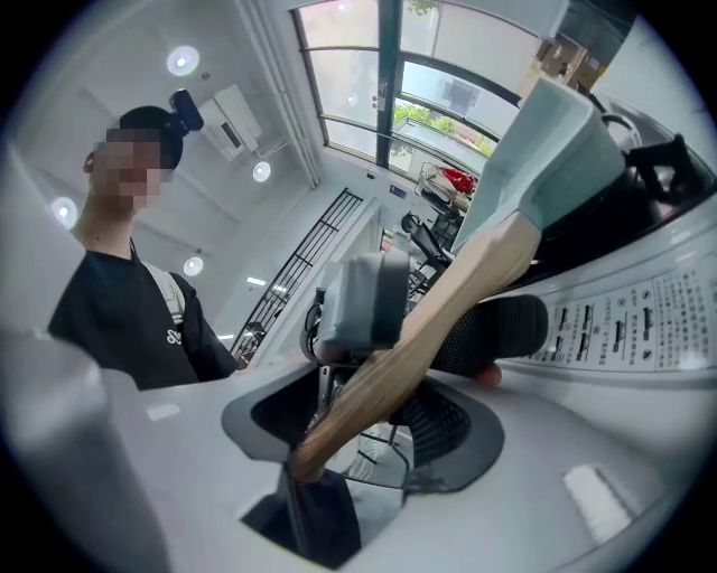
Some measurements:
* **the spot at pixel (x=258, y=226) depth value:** 16.8 feet
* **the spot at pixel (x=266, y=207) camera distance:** 16.7 feet
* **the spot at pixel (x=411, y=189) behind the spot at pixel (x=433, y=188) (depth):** 2.5 feet
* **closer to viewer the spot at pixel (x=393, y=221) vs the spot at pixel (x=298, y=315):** The spot at pixel (x=298, y=315)
